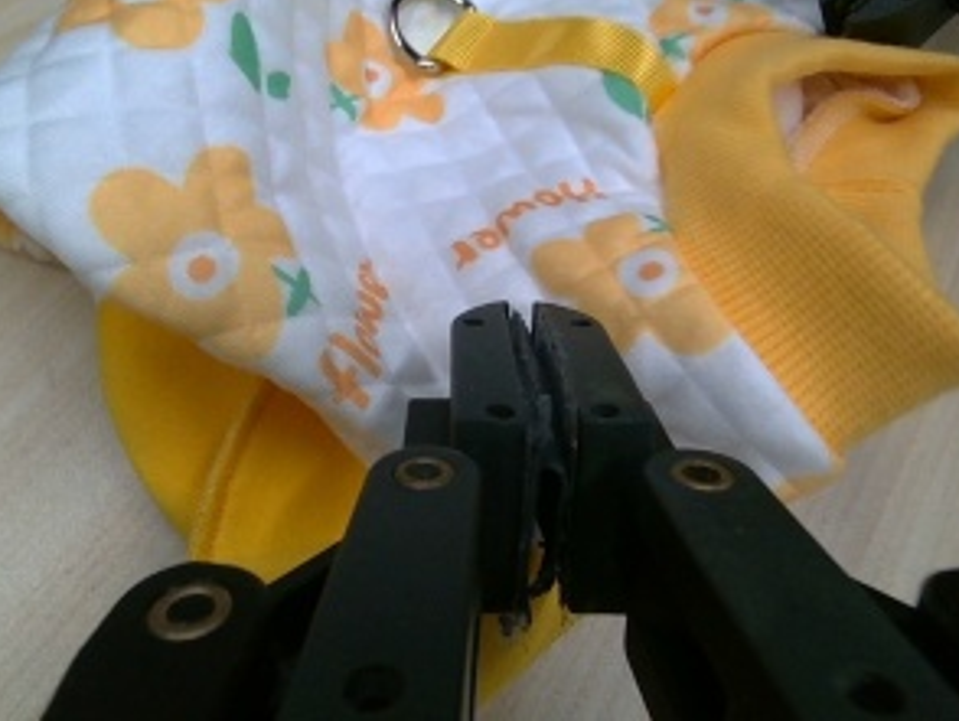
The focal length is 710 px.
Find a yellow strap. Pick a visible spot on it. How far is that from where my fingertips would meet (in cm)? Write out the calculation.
Where the fingertips would meet: pixel (520, 376), depth ~ 11.4 cm
Yellow strap: pixel (487, 44), depth ~ 15.2 cm
Ahead = object depth - fingertip depth = 15.2 - 11.4 = 3.8 cm
Right of the fingertips ~ -0.4 cm
Down from the fingertips ~ -6.9 cm
Total distance = sqrt(ahead**2 + right**2 + down**2) = sqrt(3.8**2 + (-0.4)**2 + (-6.9)**2) = 7.9 cm
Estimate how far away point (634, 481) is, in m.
0.073
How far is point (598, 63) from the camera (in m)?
0.136
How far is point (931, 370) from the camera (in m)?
0.093
